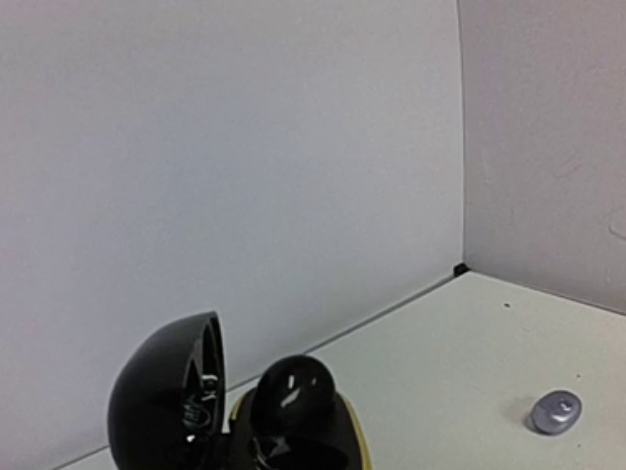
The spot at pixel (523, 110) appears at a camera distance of 88.5 centimeters.
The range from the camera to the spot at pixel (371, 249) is 86.4 centimeters.
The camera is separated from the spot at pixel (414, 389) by 66.1 centimeters.
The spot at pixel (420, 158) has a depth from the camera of 90.8 centimeters.
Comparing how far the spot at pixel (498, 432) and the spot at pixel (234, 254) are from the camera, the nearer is the spot at pixel (498, 432).
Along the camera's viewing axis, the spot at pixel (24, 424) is 53.3 centimeters out.
